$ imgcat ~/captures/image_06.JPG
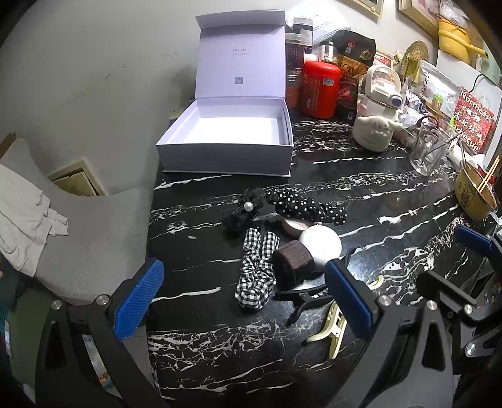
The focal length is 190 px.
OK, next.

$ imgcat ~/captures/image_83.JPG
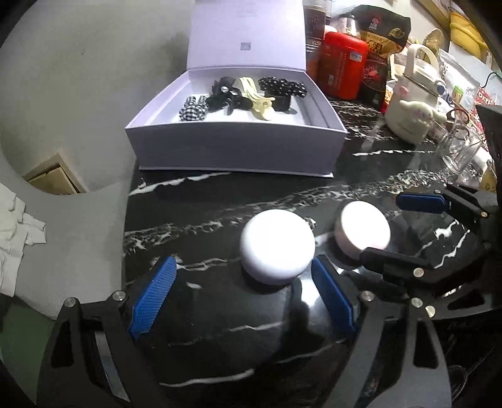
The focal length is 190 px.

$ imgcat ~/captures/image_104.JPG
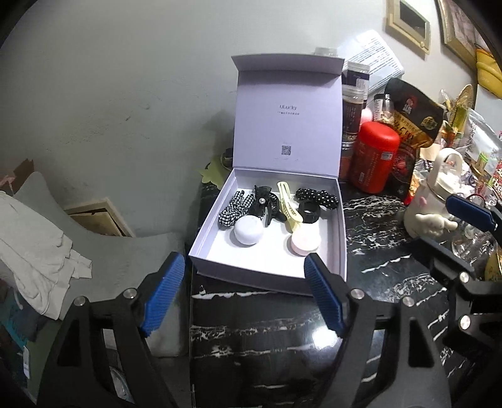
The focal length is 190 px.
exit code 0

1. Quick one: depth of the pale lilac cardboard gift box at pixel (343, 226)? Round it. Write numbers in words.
Twenty-eight centimetres.
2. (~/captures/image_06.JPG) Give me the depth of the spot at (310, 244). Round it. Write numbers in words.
Nineteen centimetres.
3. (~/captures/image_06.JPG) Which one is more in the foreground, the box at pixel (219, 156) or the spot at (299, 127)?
The box at pixel (219, 156).
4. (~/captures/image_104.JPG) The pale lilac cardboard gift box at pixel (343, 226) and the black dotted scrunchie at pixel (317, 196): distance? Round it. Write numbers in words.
Eight centimetres.
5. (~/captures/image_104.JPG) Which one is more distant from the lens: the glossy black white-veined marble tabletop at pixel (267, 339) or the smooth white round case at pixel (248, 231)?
The smooth white round case.
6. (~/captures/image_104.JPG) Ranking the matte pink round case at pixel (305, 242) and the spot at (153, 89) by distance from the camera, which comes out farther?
The spot at (153, 89).
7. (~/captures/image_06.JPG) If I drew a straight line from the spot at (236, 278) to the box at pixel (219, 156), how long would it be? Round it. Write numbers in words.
Eighteen centimetres.
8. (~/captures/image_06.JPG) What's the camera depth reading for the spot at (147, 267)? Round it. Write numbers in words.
Nine centimetres.
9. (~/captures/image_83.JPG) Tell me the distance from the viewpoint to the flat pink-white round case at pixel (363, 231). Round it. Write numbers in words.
Thirteen centimetres.
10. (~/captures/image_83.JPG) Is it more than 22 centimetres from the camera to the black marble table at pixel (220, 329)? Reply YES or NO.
NO.
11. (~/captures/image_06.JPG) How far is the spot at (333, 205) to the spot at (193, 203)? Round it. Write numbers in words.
Twenty-one centimetres.
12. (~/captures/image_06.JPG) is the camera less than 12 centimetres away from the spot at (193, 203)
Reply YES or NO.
NO.
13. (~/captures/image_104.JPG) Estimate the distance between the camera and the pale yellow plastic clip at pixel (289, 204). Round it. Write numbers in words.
Thirty-seven centimetres.
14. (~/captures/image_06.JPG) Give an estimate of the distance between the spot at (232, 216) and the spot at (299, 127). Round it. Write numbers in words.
Thirty-two centimetres.
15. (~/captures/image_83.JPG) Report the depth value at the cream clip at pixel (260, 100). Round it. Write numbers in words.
Twenty-six centimetres.
